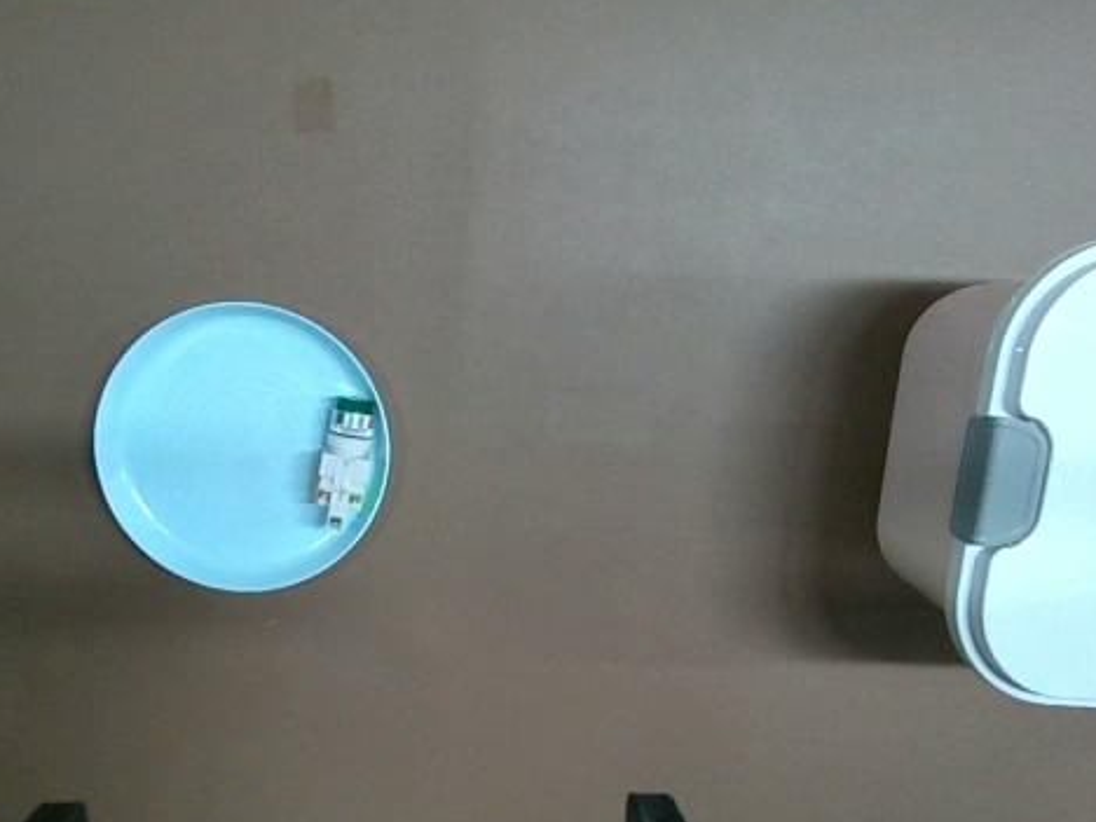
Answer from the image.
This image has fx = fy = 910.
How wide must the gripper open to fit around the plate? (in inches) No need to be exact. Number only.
7

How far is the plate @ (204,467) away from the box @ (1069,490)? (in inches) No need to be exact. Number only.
19

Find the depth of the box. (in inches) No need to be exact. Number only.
17

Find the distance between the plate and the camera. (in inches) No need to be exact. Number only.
23

